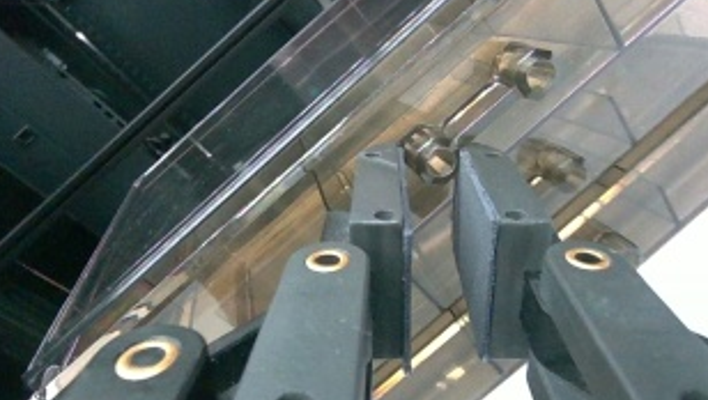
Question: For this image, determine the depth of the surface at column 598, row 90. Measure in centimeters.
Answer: 12.5 cm

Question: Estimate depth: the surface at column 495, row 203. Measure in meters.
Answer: 0.083 m

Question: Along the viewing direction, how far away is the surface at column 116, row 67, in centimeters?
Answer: 165.6 cm

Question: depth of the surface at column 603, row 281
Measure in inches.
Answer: 2.6 in

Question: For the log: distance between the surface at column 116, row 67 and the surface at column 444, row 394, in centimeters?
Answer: 176.3 cm

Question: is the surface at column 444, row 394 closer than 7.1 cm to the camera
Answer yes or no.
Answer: no

